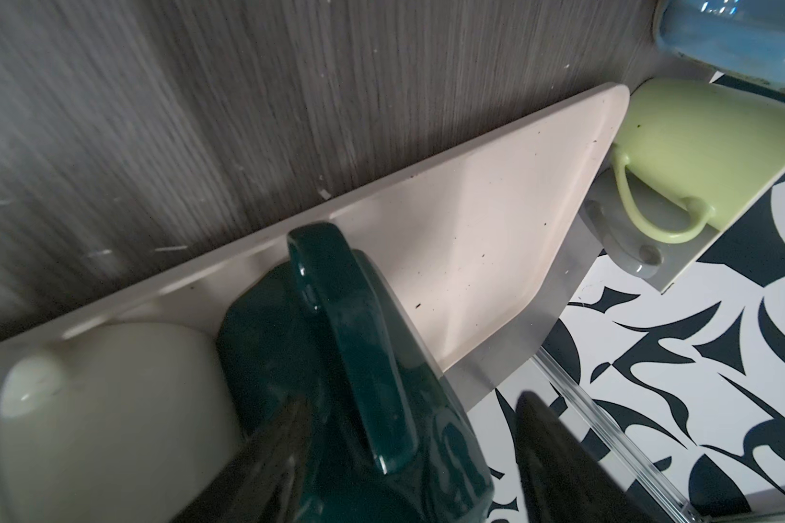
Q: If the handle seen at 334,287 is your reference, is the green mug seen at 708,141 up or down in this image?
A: Up.
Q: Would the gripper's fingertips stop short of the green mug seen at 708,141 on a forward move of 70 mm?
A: Yes.
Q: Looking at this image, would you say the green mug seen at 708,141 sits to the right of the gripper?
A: Yes.
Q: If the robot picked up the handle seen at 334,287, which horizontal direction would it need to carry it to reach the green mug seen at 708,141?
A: Right.
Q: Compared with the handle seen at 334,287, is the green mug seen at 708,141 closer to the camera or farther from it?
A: Farther.
